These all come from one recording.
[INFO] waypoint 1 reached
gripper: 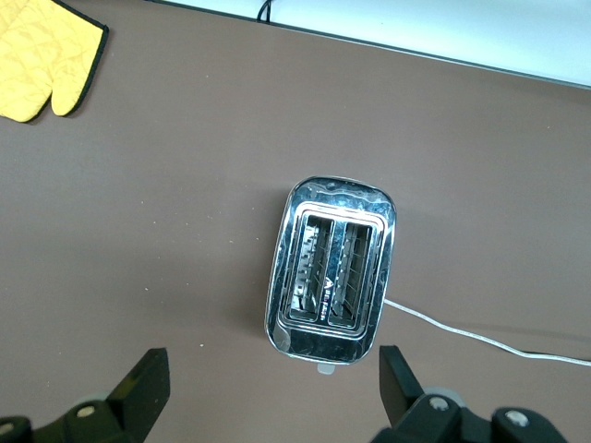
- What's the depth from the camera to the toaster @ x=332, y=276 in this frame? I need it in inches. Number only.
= 18.7
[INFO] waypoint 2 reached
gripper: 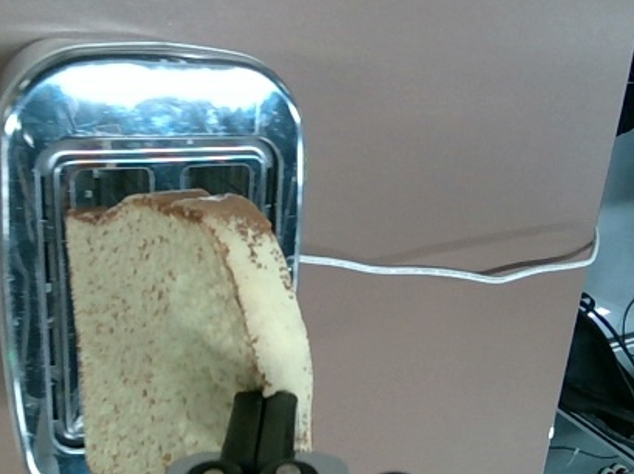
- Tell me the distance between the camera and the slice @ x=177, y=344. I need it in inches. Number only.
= 7.1
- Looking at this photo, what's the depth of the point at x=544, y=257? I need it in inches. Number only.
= 28.0
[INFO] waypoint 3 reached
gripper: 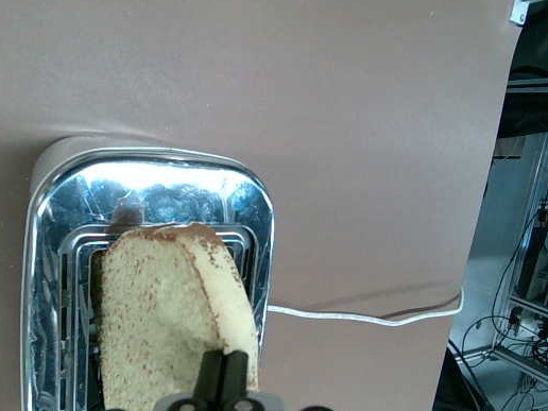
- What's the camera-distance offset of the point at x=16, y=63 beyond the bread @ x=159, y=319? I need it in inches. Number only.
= 6.1
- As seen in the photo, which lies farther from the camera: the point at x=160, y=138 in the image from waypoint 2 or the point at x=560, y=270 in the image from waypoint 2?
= point at x=560, y=270 in the image from waypoint 2
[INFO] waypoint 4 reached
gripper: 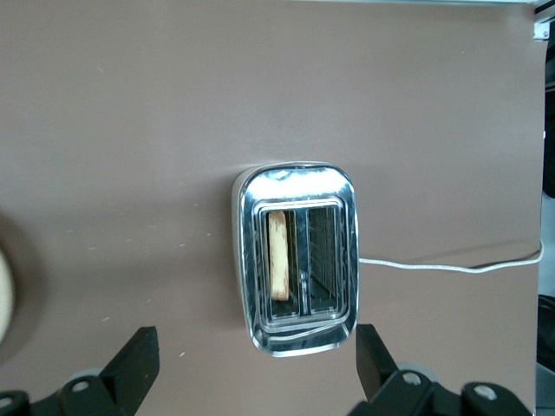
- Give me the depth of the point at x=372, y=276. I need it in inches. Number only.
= 25.4
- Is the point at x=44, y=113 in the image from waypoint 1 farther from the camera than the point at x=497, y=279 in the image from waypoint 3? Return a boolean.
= false
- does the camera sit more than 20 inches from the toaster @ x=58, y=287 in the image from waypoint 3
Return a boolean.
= false
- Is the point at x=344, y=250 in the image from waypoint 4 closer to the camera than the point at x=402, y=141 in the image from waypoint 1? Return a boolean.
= true
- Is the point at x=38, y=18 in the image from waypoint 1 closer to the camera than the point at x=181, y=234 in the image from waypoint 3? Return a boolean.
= false
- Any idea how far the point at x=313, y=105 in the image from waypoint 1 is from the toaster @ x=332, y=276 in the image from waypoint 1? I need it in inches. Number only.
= 13.4
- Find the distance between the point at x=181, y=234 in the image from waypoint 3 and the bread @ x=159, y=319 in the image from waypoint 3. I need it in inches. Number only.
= 1.6
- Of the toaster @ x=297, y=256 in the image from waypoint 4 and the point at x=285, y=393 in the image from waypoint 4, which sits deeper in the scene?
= point at x=285, y=393 in the image from waypoint 4
